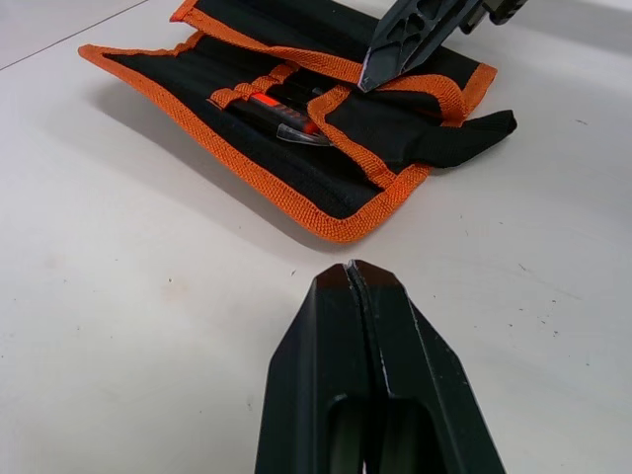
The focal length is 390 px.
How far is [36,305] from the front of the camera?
14.2 centimetres

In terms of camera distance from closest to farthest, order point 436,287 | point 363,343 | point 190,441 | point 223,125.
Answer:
point 363,343
point 190,441
point 436,287
point 223,125

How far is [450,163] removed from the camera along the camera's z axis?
0.599 ft

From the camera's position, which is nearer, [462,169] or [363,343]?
[363,343]

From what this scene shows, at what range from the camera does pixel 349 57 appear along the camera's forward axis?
0.695 ft

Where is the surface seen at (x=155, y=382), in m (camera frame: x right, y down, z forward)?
(-0.052, 0.048, 0.127)

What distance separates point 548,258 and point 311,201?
99 millimetres

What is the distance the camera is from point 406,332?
0.223 ft

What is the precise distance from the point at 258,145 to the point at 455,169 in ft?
0.308

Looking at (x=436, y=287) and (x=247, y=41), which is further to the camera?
(x=247, y=41)

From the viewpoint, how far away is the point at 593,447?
117mm

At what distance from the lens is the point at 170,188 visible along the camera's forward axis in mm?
177

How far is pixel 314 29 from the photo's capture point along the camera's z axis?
0.718ft

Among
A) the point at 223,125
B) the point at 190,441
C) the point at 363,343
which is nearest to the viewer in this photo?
the point at 363,343

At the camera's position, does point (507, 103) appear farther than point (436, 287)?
Yes

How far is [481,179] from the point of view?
182 mm

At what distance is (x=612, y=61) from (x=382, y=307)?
0.884 ft

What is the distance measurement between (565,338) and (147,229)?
166 mm

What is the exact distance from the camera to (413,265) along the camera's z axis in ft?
0.507

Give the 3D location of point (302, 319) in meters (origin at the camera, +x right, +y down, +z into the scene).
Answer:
(-0.002, 0.016, 0.072)

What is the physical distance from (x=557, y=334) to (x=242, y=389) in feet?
0.368

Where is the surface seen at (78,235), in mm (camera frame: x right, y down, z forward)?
(-99, 0, 161)

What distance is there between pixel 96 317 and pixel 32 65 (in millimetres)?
192
